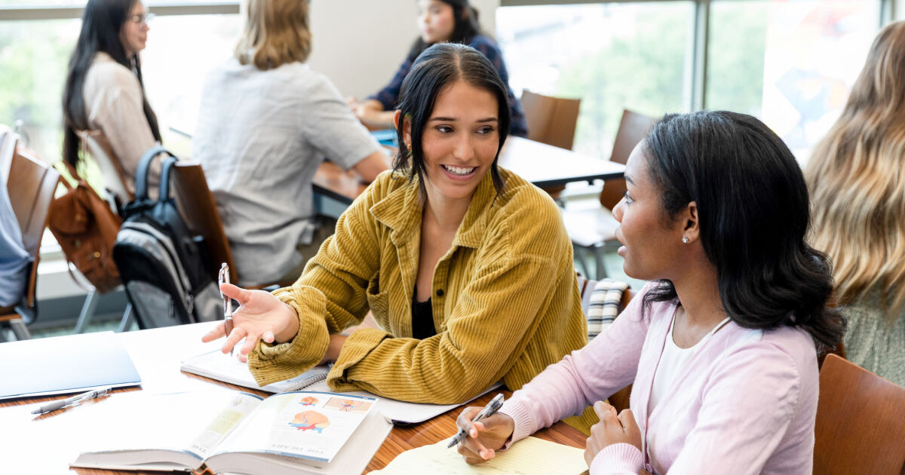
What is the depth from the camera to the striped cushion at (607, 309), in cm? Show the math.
Edges: (591, 280), (591, 340)
Real span across the line of sight ≈ 12.0 cm
Apparent span = 340 − 280 = 60 px
Focal length ≈ 850 px
Distance from the camera = focal length × real span ÷ apparent span = 850 × 12.0 ÷ 60 = 170.0 cm
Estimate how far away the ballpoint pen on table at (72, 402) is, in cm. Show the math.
Edges: (31, 413), (112, 389)
Real span across the line of sight ≈ 13.8 cm
Apparent span = √((112 − 31)² + (413 − 389)²) = 84 px
Distance from the camera = focal length × real span ÷ apparent span = 850 × 13.8 ÷ 84 = 139.6 cm
